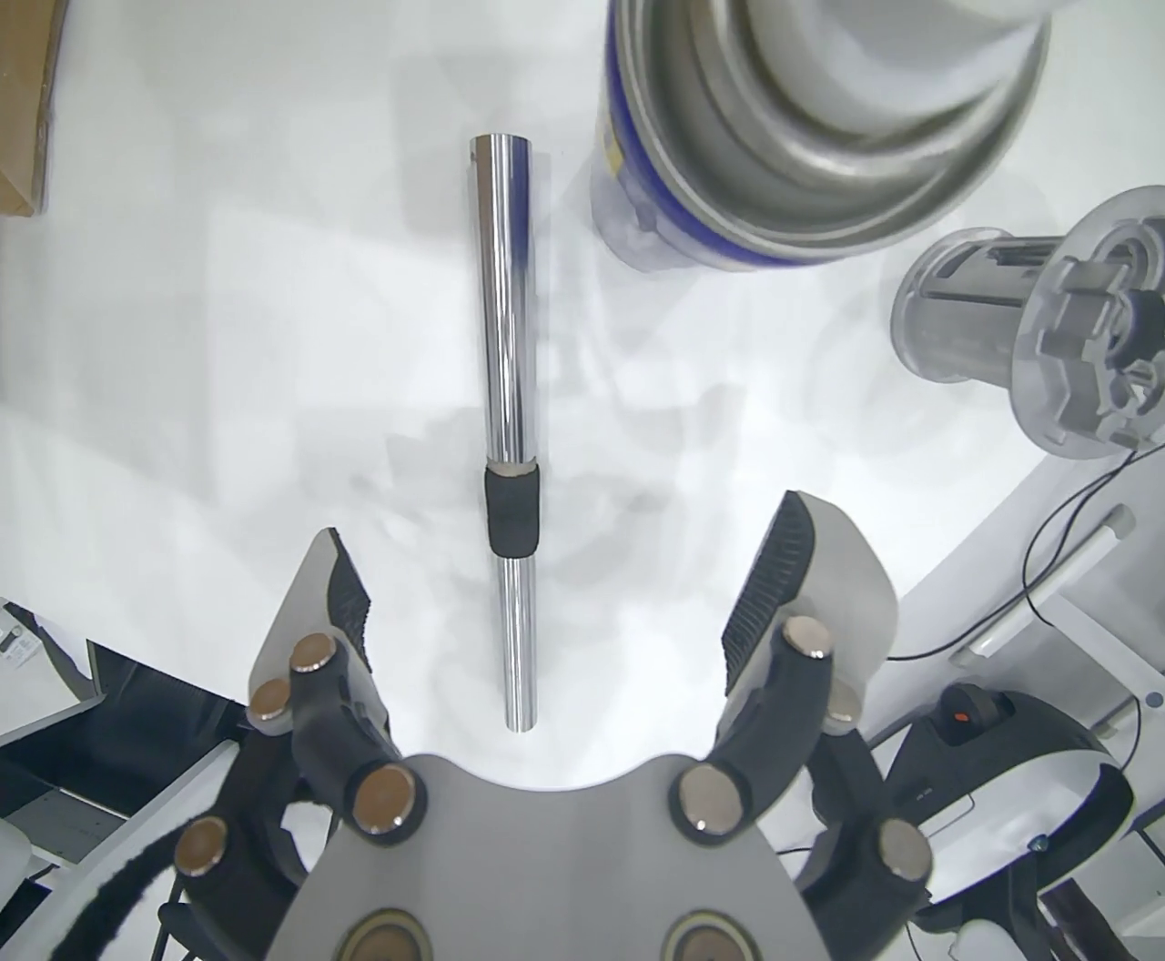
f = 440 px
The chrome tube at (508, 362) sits 0.13 meters from the camera.
